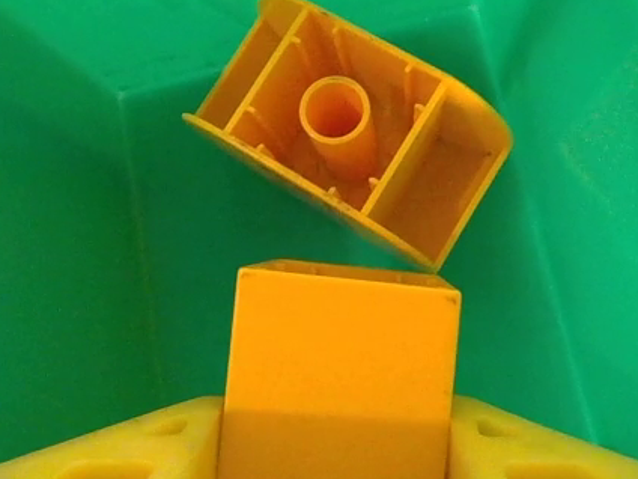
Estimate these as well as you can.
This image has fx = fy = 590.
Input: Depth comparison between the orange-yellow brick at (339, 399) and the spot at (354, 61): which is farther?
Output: The spot at (354, 61), by depth.
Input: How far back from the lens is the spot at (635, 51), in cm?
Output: Close to 7.8 cm.
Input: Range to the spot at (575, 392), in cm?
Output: I'd estimate 13.8 cm.
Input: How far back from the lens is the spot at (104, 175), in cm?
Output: 14.6 cm or so.
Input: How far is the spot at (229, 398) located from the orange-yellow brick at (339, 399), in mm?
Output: About 15 mm apart.
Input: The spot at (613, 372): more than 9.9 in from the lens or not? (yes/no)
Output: no
